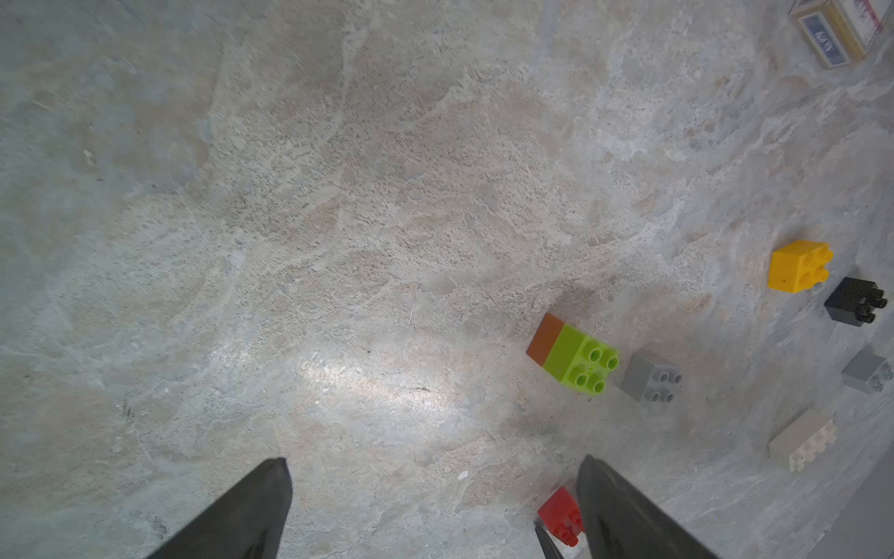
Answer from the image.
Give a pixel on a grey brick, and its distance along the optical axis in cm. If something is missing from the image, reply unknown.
(651,378), 24 centimetres

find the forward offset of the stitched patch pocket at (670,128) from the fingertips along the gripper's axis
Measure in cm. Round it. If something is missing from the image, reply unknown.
unknown

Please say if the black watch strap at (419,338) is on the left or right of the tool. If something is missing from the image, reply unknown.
unknown

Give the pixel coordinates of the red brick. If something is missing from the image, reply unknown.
(561,515)

